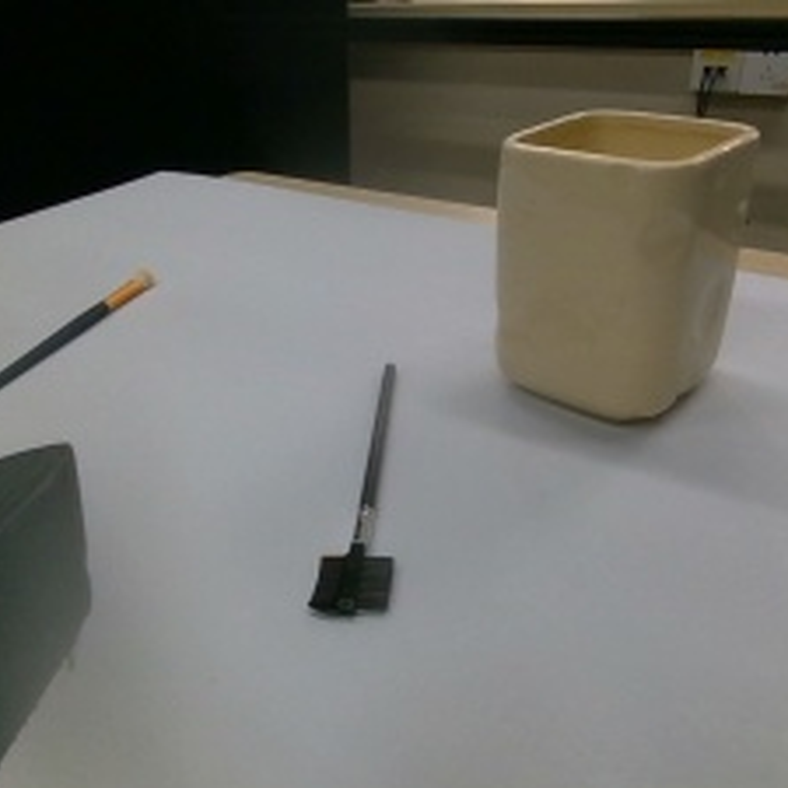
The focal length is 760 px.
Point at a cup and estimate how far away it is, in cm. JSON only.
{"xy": [625, 183], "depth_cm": 26.7}
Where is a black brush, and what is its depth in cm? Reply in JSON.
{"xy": [351, 586], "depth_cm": 24.6}
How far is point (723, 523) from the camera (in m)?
0.267
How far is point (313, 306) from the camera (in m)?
0.447
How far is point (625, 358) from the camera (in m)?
0.300
